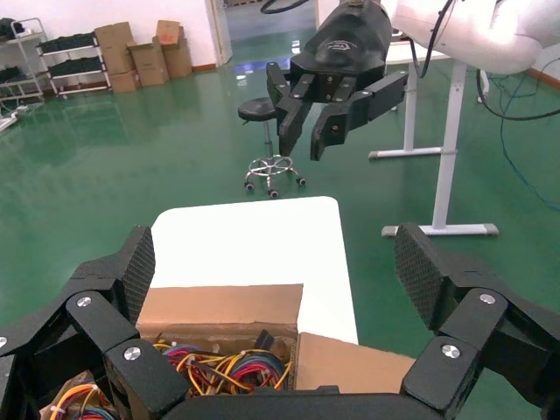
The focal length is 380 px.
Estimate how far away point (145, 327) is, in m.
0.46
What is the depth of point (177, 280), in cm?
94.6
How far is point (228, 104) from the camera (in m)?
4.26
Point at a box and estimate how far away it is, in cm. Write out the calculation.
Location: (126, 82)
Edges: (112, 85), (139, 79)
Span in the image = √((139 − 112)² + (85 − 79)²) = 28 px
Physical span ≈ 39.7 cm
Depth = focal length × physical span ÷ span in the image = 380 × 39.7 ÷ 28 = 538.8 cm
